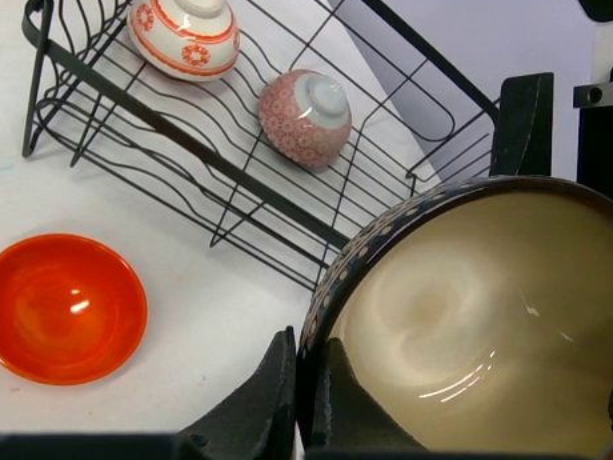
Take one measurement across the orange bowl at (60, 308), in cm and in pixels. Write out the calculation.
Physical size ≈ 10.8 cm
Opposite edges: (59, 234), (59, 384)
Apparent size = 384 - 234 = 150 px
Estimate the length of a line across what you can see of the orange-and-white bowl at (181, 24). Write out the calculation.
Physical size ≈ 9.9 cm
Opposite edges: (141, 53), (230, 8)
Apparent size = √((230 - 141)² + (53 - 8)²) = 100 px
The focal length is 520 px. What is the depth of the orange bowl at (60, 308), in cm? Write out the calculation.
Distance from the camera = focal length × physical size / apparent size = 520 × 10.8 / 150 = 37.4 cm
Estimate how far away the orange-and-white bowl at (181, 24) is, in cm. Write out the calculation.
Distance from the camera = focal length × physical size / apparent size = 520 × 9.9 / 100 = 51.5 cm
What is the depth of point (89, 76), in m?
0.332
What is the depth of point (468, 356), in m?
0.184
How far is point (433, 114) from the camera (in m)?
0.740
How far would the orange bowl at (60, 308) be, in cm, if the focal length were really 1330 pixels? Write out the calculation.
Distance from the camera = focal length × physical size / apparent size = 1330 × 10.8 / 150 = 95.8 cm
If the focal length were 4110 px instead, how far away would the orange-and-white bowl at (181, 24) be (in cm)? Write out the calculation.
Distance from the camera = focal length × physical size / apparent size = 4110 × 9.9 / 100 = 406.9 cm
